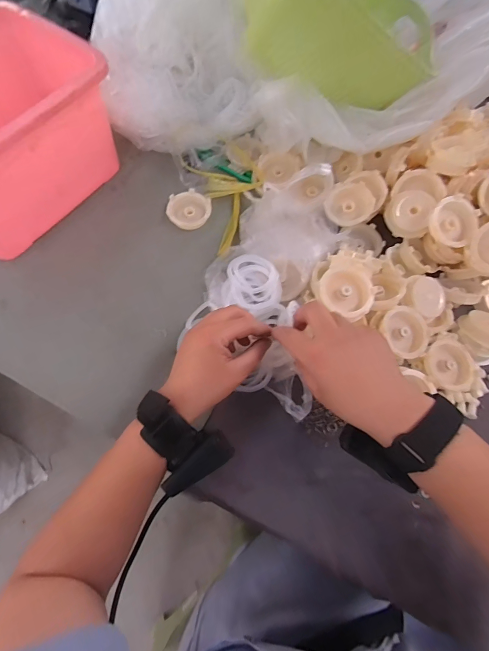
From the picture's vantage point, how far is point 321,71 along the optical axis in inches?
18.77

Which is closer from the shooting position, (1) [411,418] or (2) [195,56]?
(1) [411,418]

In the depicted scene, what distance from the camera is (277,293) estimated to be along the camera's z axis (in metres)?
0.409

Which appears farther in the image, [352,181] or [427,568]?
[352,181]

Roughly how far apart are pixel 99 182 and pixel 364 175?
14.28 inches

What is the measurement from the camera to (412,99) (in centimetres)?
40.6

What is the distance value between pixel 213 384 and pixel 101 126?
366mm

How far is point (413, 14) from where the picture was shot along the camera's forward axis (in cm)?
45.9

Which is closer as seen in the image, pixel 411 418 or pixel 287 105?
pixel 411 418

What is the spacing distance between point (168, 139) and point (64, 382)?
13.93 inches

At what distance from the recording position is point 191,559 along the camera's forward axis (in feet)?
3.015

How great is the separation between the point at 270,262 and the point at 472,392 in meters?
0.275

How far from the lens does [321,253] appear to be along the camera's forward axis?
402 millimetres

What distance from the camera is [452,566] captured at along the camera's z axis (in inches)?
13.30

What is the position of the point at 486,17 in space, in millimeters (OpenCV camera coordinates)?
(312, -398, 442)

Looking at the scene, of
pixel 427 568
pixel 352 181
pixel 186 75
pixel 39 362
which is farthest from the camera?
pixel 186 75

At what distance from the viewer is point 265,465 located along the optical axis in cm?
35.0

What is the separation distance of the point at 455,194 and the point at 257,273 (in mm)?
259

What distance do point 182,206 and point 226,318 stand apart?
22.3 centimetres

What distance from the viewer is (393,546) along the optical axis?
0.330 metres

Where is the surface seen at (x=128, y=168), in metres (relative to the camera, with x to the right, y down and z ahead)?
(-0.169, -0.230, 0.501)

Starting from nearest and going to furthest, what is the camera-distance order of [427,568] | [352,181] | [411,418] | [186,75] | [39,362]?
[411,418] → [427,568] → [39,362] → [352,181] → [186,75]

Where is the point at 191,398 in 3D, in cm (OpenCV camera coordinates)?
(-4.8, 6.6, 30.8)
